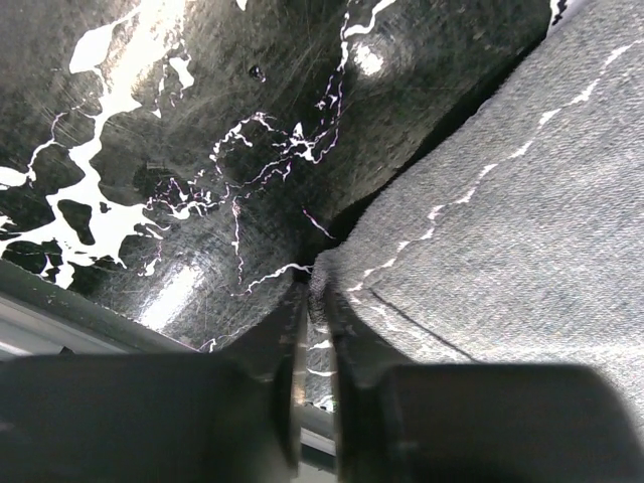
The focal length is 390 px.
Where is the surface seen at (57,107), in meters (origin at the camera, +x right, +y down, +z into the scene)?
(-0.074, -0.039, 0.108)

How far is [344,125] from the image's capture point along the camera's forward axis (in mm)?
116

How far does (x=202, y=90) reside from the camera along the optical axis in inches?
4.26

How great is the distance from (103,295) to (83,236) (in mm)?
26

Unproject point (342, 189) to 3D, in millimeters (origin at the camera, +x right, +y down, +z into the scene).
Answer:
(6, -18, 128)

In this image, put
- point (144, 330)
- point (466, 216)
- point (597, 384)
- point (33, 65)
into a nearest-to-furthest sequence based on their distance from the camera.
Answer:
1. point (597, 384)
2. point (33, 65)
3. point (466, 216)
4. point (144, 330)

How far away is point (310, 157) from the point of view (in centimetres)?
12.1

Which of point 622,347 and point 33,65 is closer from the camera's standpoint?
point 33,65

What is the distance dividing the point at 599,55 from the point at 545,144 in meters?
0.026

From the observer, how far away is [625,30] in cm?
10.4

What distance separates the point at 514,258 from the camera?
0.145m

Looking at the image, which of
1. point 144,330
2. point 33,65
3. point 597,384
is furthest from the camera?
point 144,330

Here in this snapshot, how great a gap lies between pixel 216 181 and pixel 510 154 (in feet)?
0.304

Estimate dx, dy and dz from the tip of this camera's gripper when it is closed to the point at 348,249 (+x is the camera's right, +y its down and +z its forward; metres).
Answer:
(0.011, -0.018, -0.009)

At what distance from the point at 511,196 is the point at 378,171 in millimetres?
46

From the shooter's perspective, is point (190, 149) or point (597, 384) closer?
point (597, 384)

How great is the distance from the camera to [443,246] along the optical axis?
0.461 ft

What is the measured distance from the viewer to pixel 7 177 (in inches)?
4.68

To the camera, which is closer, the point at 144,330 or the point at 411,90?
the point at 411,90

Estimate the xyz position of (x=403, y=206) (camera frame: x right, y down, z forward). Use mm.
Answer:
(27, -13, 132)

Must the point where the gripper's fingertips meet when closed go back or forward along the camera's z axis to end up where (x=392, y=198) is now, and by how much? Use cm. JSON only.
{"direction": "back", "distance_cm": 1.9}

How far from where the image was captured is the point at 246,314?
6.16 inches

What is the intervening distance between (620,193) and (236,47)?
0.433 feet

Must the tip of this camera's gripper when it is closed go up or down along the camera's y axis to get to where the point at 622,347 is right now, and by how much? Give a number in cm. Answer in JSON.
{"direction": "down", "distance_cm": 2.8}

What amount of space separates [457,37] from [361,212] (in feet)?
0.191

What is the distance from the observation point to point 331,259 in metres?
0.142

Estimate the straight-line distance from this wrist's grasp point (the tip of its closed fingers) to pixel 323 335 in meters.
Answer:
0.025
